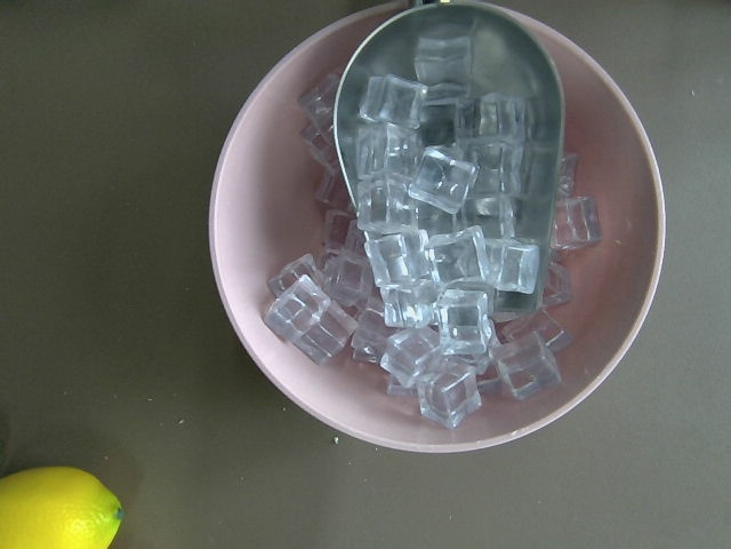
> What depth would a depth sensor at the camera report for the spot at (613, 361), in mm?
226
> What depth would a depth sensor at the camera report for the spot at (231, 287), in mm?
241
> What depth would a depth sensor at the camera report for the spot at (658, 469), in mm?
319
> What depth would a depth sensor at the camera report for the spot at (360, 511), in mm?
328
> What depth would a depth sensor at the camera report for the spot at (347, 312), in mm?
275
